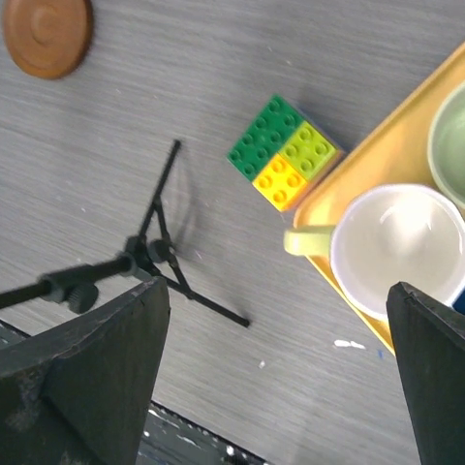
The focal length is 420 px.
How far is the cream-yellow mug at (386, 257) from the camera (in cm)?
24.3
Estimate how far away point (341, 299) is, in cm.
37.9
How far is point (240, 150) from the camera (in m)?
0.327
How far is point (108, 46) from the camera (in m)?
0.415
